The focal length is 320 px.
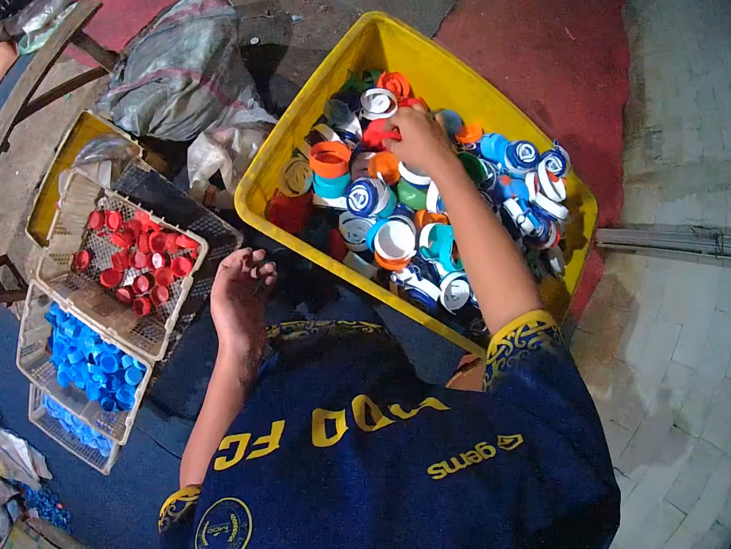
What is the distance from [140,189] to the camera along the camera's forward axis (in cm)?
74.0

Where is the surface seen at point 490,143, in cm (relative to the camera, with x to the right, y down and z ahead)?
(25.3, -25.2, 56.0)

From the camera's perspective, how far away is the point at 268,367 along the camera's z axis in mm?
401

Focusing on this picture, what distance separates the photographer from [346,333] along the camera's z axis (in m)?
0.58

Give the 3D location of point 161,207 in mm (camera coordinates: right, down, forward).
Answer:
(-580, -191, 769)

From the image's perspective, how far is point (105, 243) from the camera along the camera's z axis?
2.355 feet

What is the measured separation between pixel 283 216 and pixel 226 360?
304mm

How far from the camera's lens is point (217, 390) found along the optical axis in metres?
0.35

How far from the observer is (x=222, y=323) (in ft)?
1.14

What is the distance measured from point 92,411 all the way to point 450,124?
4.392ft

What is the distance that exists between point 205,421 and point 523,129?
720mm

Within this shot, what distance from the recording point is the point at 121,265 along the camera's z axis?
2.443 ft

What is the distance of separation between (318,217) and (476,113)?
386 millimetres

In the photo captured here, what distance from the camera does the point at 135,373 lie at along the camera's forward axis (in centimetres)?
76.2

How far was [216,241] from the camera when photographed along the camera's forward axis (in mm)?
841

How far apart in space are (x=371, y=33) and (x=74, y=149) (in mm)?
1266

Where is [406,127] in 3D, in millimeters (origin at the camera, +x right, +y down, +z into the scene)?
(68, -220, 448)
